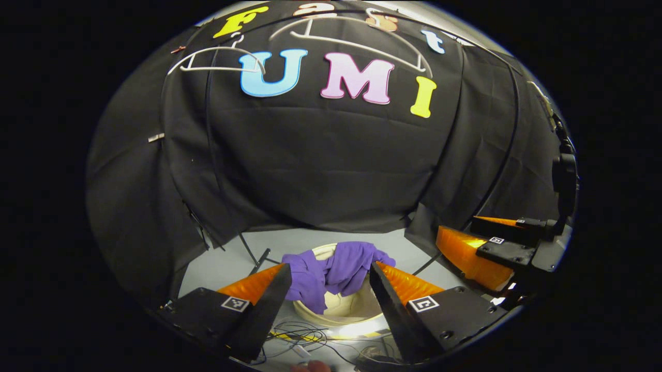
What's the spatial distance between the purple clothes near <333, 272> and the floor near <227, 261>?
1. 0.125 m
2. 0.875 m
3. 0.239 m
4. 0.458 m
2.
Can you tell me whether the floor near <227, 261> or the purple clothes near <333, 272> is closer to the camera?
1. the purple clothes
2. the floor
1.
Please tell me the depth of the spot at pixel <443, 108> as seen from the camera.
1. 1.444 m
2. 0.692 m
2.
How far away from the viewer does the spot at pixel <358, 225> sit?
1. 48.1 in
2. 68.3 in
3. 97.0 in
1.
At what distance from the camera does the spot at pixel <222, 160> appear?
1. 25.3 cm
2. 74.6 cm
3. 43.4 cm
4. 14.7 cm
2.
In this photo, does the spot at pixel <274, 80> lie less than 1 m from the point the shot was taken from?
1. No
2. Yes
2.
